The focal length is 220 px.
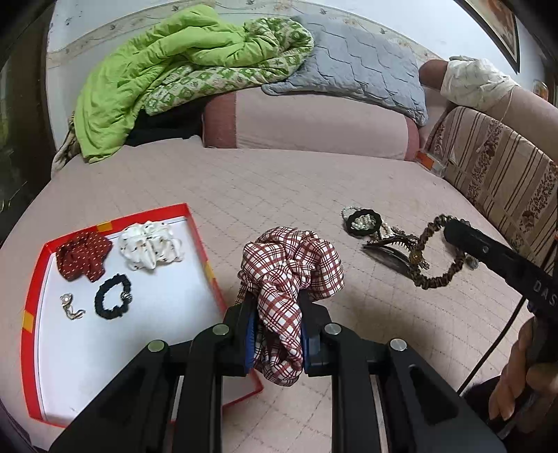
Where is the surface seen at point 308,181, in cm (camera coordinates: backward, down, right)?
(-44.1, -11.2, 6.6)

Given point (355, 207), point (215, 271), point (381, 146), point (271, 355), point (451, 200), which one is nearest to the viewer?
point (271, 355)

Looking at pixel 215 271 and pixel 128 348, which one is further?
pixel 215 271

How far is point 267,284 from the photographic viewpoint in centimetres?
9.6

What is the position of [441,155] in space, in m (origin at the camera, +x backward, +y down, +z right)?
(-0.611, -0.306, 0.640)

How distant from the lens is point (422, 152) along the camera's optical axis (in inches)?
26.04

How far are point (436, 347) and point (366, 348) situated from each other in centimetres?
21.0

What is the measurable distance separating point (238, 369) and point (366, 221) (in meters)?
0.323

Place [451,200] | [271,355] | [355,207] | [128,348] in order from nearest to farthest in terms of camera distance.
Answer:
1. [271,355]
2. [128,348]
3. [355,207]
4. [451,200]

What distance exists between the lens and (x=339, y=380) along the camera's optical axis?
0.054 meters

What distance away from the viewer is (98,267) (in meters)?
0.188

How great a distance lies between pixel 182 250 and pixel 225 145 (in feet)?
1.434

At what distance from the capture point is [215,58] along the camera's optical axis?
1.476ft

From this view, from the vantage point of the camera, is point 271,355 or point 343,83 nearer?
point 271,355

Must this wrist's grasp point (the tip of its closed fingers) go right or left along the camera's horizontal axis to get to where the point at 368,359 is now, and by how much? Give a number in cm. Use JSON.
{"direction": "right", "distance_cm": 3.4}

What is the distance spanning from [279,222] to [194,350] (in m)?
0.270

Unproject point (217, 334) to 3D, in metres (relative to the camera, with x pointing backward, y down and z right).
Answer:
(-0.076, 0.039, -0.023)

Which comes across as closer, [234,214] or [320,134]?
[234,214]

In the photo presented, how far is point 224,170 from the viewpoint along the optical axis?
44.5 centimetres

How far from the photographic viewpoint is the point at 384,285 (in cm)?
24.9

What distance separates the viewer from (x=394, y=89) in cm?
55.9

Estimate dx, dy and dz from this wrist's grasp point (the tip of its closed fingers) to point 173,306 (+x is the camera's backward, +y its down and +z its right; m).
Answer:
(-0.060, 0.039, -0.105)

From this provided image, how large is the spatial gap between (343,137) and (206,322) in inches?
25.42

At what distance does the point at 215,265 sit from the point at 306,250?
164 millimetres

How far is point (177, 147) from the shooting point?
51.2 cm

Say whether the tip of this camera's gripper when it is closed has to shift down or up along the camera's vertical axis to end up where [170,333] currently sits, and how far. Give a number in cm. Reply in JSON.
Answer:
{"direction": "down", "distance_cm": 5.9}

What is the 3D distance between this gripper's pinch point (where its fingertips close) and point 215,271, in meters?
0.137
